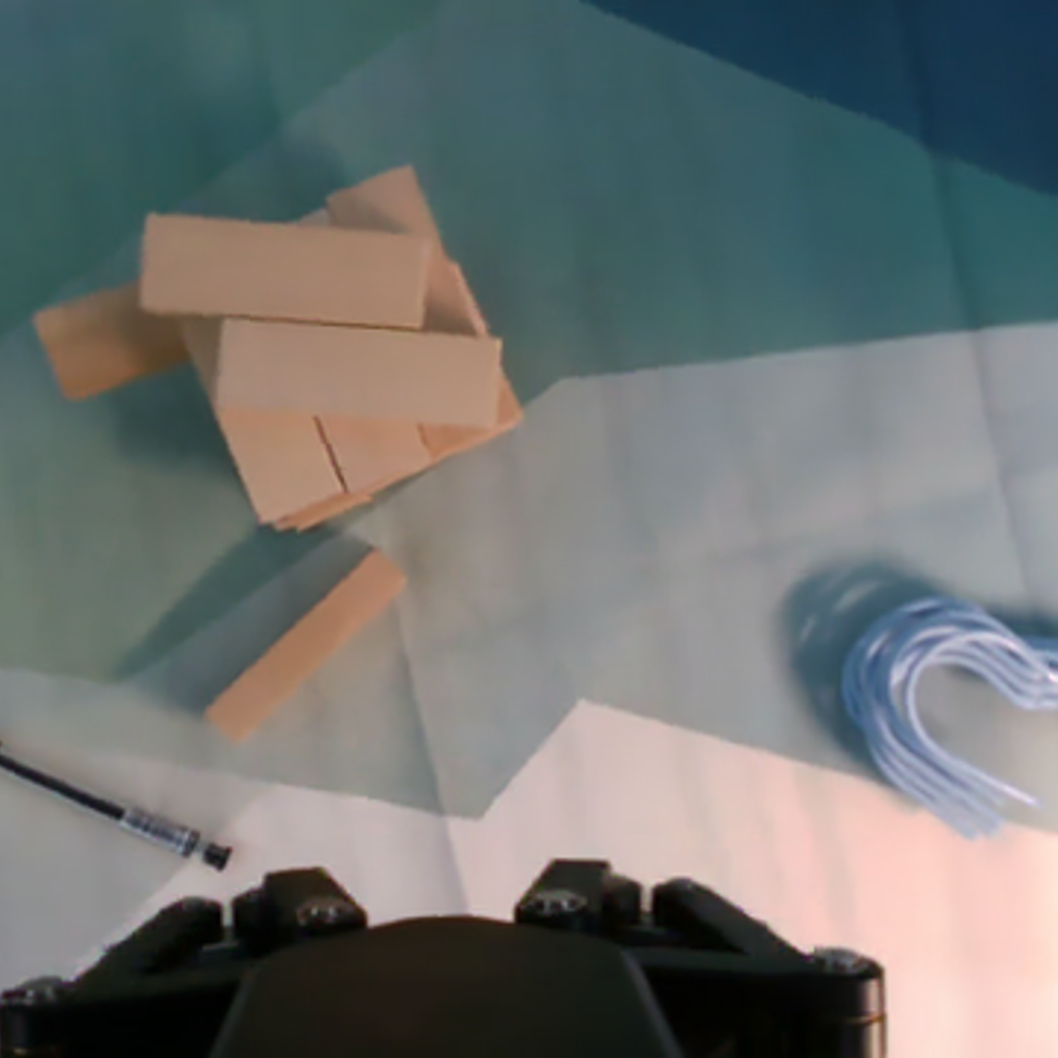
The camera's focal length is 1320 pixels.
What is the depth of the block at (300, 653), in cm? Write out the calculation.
True size ≈ 7.6 cm
Edges: (219, 731), (394, 565)
Size in the image = √((394 − 219)² + (731 − 565)²) = 241 px
Depth = focal length × true size / size in the image = 1320 × 7.6 / 241 = 41.6 cm
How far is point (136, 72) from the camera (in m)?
0.438
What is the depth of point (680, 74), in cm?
44.2
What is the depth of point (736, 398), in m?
0.446
